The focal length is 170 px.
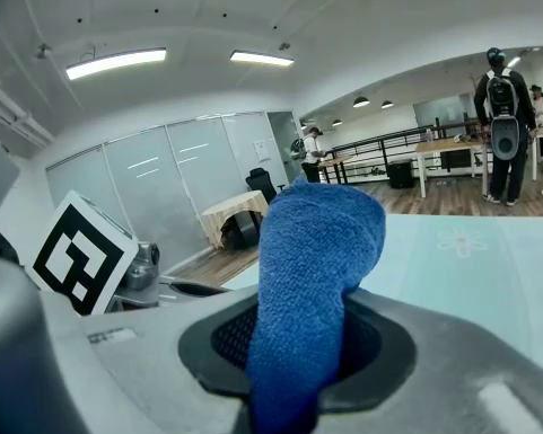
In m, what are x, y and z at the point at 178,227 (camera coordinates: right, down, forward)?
(-1.563, 0.189, 2.798)

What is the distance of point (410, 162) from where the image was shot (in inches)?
87.07

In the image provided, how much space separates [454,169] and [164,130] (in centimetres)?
519.8

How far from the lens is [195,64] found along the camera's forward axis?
2.394m

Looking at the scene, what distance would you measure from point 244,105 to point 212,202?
213.5 centimetres

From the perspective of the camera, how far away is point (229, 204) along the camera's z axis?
2.447 m

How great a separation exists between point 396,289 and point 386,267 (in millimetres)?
79

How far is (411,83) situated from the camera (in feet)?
9.143

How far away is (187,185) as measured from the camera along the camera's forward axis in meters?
2.821

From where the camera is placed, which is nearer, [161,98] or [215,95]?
[161,98]

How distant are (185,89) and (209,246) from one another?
2.912m

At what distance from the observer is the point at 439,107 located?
9.034ft

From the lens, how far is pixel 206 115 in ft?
9.277

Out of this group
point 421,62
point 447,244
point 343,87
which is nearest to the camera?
point 447,244

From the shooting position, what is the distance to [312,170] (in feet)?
10.206

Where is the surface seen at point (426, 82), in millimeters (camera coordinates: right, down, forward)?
(3914, -3476, 2495)

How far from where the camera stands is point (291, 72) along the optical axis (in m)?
3.480

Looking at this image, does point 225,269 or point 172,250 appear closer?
point 225,269

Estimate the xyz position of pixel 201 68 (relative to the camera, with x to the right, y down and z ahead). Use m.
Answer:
(-1.468, -2.775, 2.526)

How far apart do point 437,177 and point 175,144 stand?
4733 millimetres

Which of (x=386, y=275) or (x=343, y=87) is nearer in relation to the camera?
(x=386, y=275)

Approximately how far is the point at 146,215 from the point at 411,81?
667.5 centimetres

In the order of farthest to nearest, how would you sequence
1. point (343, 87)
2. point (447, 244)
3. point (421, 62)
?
point (343, 87)
point (421, 62)
point (447, 244)
